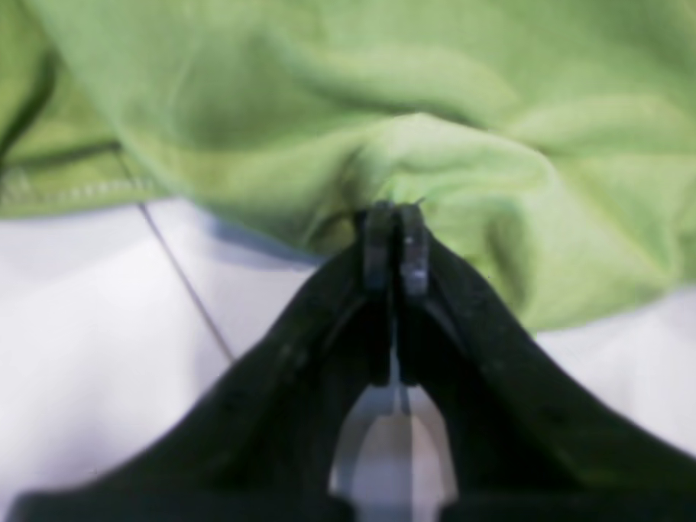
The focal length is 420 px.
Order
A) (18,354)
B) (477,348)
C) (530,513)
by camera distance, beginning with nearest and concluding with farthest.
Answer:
1. (530,513)
2. (477,348)
3. (18,354)

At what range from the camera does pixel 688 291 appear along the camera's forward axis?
0.126 m

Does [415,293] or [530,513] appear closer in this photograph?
[530,513]

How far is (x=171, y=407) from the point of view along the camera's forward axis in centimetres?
10.6

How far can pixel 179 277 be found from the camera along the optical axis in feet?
0.357

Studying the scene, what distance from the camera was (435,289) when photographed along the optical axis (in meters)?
0.082

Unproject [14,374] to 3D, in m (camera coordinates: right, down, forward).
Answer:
(-0.075, 0.026, 0.103)

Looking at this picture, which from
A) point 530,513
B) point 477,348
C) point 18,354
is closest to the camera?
point 530,513

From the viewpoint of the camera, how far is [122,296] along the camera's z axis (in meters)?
0.106

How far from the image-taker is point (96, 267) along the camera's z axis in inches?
4.17

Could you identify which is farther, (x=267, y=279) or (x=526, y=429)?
(x=267, y=279)

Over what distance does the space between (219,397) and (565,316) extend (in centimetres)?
9.6

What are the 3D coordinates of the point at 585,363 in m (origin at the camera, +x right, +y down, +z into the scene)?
(0.073, 0.032, 0.120)

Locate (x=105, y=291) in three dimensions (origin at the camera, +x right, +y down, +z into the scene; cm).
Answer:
(-5.7, 0.7, 10.6)

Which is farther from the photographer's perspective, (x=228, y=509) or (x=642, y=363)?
(x=642, y=363)

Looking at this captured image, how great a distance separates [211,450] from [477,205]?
9.0 cm

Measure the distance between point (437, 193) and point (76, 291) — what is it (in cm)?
9.3

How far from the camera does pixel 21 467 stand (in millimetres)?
102

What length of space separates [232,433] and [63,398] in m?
0.068

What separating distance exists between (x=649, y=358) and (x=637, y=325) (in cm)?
1.2

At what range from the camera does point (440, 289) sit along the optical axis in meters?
0.081

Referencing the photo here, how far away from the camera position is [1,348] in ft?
0.337

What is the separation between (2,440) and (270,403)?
79 millimetres
